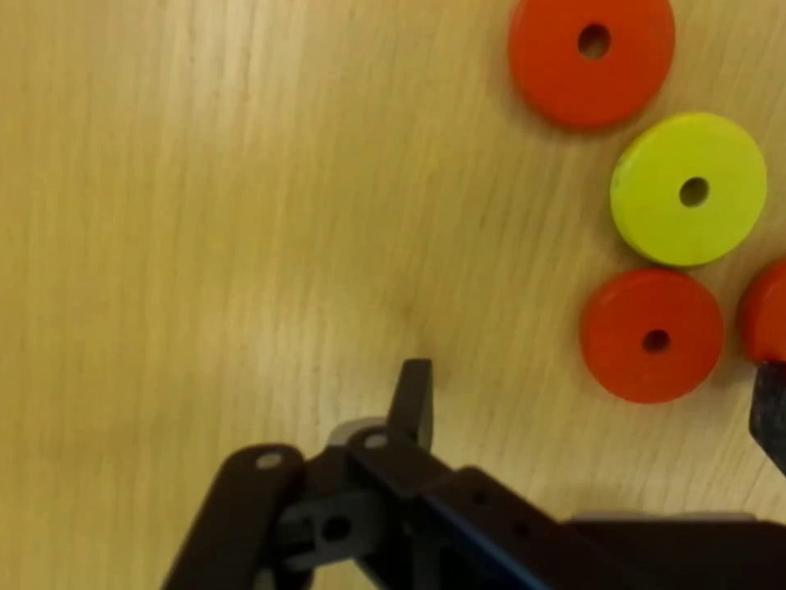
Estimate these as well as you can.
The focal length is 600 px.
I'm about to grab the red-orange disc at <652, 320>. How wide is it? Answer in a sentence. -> The red-orange disc at <652, 320> is roughly 3.7 cm across.
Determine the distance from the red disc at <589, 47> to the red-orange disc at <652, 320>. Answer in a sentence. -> A string stretched from the red disc at <589, 47> to the red-orange disc at <652, 320> would measure 6.8 cm.
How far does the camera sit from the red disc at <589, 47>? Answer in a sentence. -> The estimated depth of the red disc at <589, 47> from the camera is 13.6 cm.
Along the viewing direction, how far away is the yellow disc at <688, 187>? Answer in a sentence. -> The distance between the lens and the yellow disc at <688, 187> is 14.7 cm.
